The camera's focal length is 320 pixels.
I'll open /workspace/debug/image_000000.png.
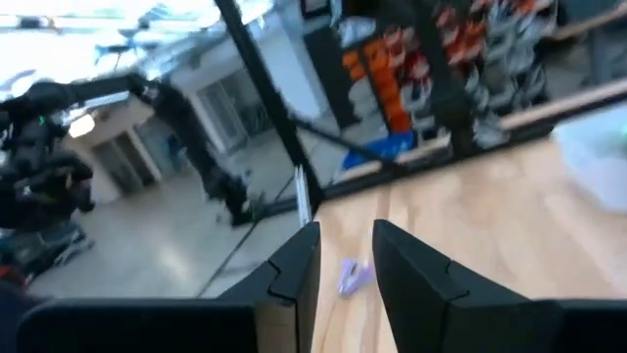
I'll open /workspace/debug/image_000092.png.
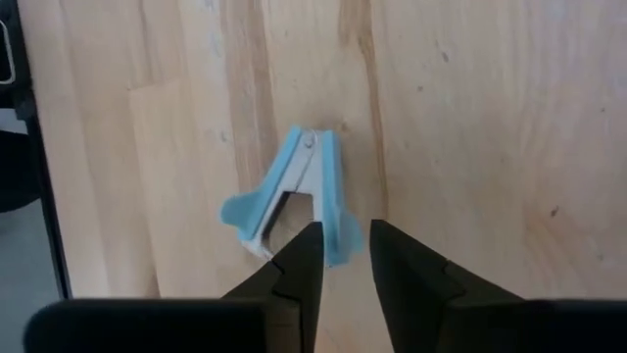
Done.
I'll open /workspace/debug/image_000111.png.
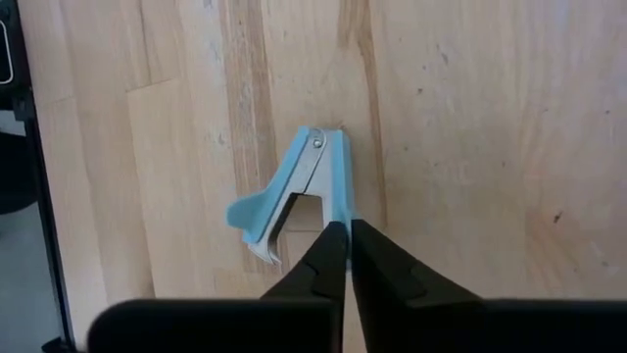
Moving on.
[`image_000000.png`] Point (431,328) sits 0.06 m from the camera.
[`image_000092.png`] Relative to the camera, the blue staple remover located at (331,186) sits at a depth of 0.12 m.
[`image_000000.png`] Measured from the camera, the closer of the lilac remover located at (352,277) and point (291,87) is the lilac remover located at (352,277).
